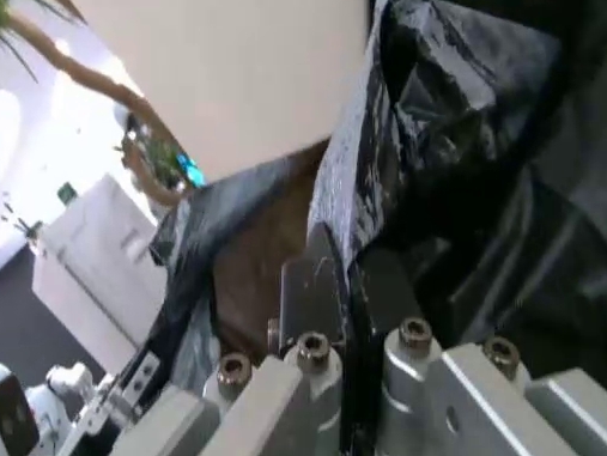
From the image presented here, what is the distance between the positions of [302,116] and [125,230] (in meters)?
0.90

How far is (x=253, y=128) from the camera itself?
68.7 centimetres

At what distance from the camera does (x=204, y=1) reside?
0.60m

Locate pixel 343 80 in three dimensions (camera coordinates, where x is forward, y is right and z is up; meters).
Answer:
(0.562, 0.057, 0.159)

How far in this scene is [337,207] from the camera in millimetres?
131

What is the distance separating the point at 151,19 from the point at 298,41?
0.28 m

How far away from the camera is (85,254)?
1.17m

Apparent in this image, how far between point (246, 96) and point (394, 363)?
2.007 feet

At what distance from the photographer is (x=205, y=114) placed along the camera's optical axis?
2.363 feet

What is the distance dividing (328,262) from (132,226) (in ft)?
4.35

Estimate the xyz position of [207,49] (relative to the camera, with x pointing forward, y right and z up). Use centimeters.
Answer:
(64.0, -15.9, 22.2)

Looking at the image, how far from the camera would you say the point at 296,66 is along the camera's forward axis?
1.920 ft

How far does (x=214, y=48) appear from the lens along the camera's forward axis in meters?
0.63

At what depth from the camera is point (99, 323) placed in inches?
48.24

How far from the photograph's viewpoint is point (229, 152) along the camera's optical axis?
747 millimetres

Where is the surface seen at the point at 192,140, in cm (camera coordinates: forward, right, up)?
(77.7, -22.5, 13.2)
